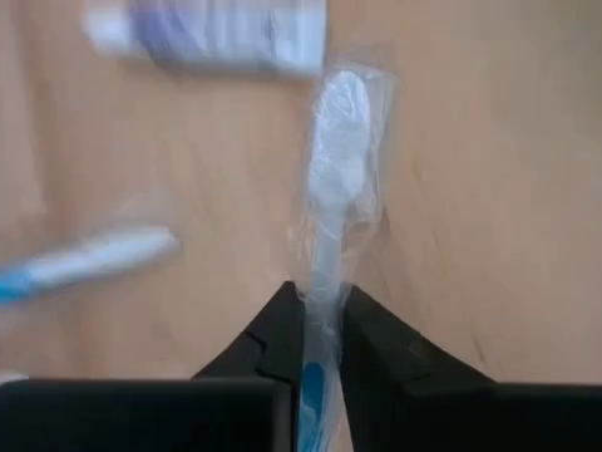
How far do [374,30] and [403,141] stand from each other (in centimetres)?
5.2

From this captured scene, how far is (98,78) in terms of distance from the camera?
0.624ft

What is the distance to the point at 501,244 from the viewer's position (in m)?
0.15

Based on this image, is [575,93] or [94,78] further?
[94,78]

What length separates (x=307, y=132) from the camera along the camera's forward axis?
0.554 feet

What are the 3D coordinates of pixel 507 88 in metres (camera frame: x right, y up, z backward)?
(0.080, 0.053, -0.161)

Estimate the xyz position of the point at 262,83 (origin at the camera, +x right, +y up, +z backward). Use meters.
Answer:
(-0.017, 0.062, -0.177)

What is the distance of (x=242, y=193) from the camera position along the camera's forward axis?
0.17 meters

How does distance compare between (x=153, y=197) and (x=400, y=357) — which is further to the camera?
(x=153, y=197)

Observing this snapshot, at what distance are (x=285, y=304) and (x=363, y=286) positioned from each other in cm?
7.0

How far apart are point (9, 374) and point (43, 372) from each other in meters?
0.02

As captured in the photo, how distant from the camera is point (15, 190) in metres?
0.18

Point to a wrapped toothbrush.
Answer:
(334, 177)

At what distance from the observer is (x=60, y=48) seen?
0.20 m

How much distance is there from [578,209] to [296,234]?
0.10 metres

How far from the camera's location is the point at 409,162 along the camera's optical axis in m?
0.16

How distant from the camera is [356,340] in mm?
79

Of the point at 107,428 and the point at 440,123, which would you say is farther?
the point at 440,123
